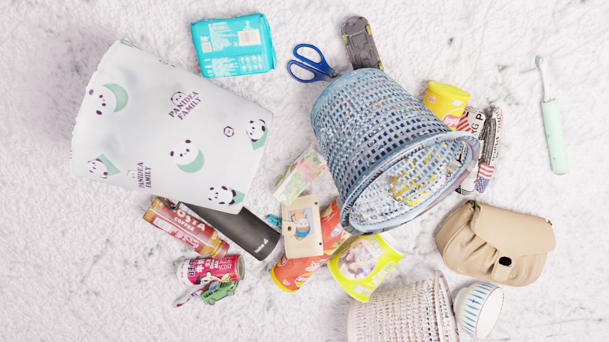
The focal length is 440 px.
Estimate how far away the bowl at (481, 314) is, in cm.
89.8
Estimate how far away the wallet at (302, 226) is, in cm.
83.0
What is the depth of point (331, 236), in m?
0.825
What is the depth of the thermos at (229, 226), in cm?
84.2
